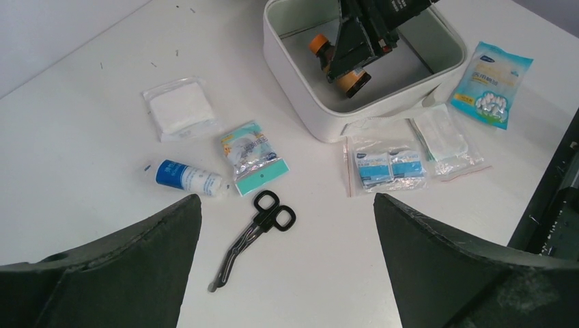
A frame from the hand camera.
Sideways, where's the orange-capped bottle compared to the fingertips? Tell me briefly.
Just about 0.09 meters to the right.

Say whether the arm needs to shift left or right to align with the orange cap. Tell me briefly.
Looks like right.

Determine the axial distance between the fingertips and the orange-capped bottle. Tell me briefly.
Around 0.28 meters to go.

